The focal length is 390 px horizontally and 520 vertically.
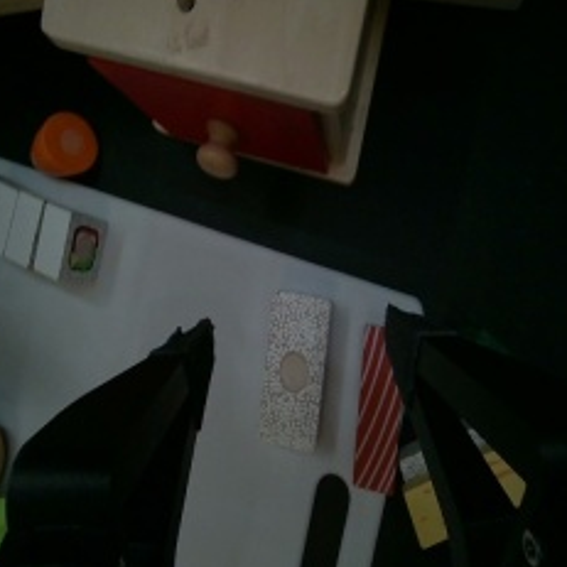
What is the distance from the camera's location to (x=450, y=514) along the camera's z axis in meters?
0.106

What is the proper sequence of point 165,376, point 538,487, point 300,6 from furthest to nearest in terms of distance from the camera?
point 300,6
point 165,376
point 538,487

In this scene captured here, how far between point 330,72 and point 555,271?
0.169 m

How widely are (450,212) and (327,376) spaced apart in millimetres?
108

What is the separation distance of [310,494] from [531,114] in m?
0.221

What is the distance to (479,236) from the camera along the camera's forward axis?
9.23 inches

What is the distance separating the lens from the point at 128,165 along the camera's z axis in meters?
0.287

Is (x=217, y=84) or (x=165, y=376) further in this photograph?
(x=217, y=84)

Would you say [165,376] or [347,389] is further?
[347,389]

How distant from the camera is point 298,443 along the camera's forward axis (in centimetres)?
23.5

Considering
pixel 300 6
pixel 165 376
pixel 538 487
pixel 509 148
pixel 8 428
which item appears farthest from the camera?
pixel 8 428

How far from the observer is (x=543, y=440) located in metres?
0.072

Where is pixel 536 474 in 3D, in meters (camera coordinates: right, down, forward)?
(0.048, 0.027, 0.073)

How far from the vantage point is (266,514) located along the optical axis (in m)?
0.250

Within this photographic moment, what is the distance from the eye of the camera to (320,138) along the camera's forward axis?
0.648ft

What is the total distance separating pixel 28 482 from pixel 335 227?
0.682 feet

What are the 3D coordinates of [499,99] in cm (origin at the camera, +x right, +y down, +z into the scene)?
(13.2, -8.5, 23.6)

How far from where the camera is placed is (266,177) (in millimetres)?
263

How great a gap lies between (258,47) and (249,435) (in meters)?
0.178

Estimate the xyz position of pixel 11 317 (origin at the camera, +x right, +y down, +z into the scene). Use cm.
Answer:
(-21.8, 2.1, 30.3)

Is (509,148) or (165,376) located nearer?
(165,376)

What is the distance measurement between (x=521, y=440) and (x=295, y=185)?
0.658ft

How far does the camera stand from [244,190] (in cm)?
26.6
